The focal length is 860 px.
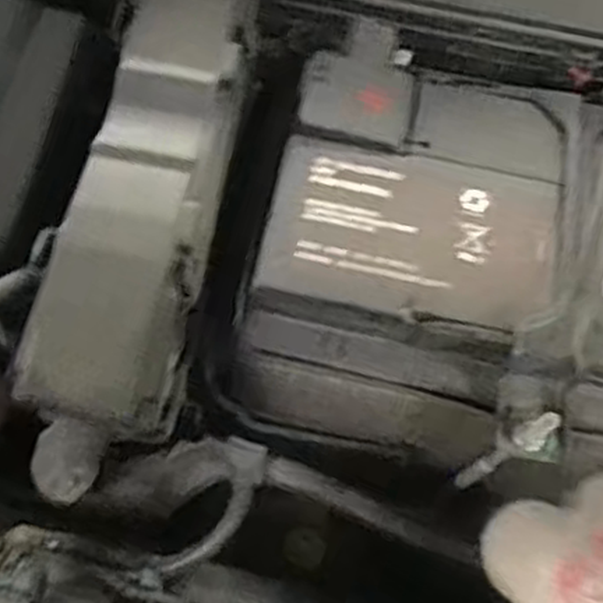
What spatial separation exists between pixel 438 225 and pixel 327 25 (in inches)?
5.96

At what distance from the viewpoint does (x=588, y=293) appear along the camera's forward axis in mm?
388

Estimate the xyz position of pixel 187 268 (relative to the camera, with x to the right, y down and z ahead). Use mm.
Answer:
(-47, -14, 353)

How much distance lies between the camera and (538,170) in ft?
1.36

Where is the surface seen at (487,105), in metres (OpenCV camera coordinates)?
(0.092, -0.097, 0.429)

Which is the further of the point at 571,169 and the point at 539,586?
the point at 571,169

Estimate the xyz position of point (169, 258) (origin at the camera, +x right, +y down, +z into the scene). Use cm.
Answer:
(-5.4, -1.7, 34.6)

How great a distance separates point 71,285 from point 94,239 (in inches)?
0.81

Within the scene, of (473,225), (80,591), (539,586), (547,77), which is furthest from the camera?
(547,77)

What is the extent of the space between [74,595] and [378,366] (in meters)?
0.16

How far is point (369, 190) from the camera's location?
40.0cm

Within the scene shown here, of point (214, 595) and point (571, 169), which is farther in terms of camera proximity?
point (571, 169)

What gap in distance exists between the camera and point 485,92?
0.43m

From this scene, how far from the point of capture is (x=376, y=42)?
1.415 feet

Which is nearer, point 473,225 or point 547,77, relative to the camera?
point 473,225

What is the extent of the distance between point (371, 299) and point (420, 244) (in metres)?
0.04

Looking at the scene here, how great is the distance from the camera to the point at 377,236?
0.39m

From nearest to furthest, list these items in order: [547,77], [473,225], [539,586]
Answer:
[539,586] → [473,225] → [547,77]

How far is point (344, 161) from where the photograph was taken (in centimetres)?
40.4

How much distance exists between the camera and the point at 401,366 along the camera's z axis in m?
0.39

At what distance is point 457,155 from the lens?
1.364 ft

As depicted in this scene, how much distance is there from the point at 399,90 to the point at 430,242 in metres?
0.08

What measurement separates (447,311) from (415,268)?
0.02 m
